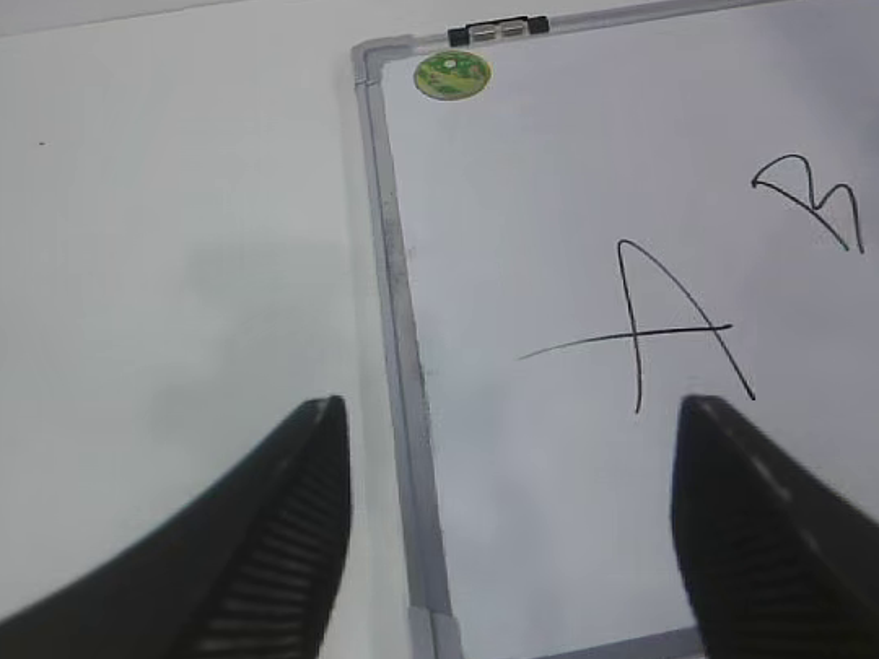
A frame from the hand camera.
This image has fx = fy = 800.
In the photo, the grey frame strip located at (433, 624) is found to the left of the gripper.
Relative to the camera, the grey frame strip located at (433, 624) sits at a depth of 336 millimeters.
The board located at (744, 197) lies roughly 396 millimeters from the fingertips.
